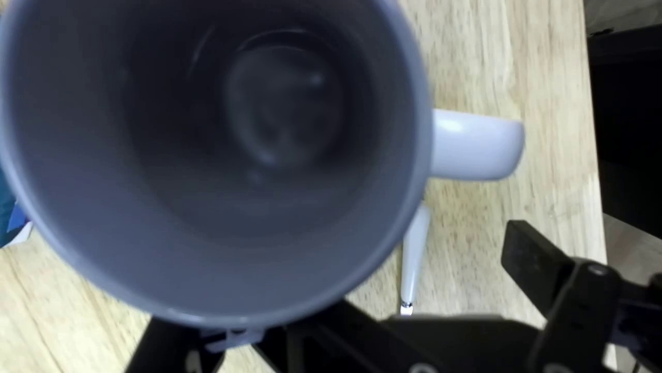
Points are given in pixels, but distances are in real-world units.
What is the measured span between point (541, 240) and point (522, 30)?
0.365 ft

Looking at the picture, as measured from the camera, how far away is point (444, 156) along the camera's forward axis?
0.320ft

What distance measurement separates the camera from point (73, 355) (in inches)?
9.29

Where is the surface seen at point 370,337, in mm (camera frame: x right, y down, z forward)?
(8, 31, 80)

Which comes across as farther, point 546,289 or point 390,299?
point 390,299

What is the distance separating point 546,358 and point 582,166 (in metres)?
0.168

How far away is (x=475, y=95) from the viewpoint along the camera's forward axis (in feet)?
0.642

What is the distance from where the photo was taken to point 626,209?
46.0 centimetres

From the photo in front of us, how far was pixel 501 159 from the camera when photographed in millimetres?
101

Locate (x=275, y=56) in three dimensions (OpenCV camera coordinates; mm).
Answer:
(-28, -64, 183)

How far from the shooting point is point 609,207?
0.493 metres

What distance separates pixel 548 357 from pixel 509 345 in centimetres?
1.5

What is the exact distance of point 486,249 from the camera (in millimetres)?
218

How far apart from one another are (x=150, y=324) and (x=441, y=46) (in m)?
0.173

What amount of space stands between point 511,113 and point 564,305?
0.132 metres

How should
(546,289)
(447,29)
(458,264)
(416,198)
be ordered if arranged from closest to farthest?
(416,198) → (546,289) → (447,29) → (458,264)

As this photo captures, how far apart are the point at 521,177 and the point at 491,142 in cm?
12.5

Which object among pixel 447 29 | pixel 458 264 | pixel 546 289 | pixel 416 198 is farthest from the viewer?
pixel 458 264

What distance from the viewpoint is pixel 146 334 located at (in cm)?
8.8

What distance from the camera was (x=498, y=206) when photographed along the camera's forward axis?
0.211 metres

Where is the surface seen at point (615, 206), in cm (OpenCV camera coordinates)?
(35.7, 2.3, 48.0)

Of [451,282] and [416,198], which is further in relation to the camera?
[451,282]

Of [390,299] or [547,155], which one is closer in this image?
[547,155]
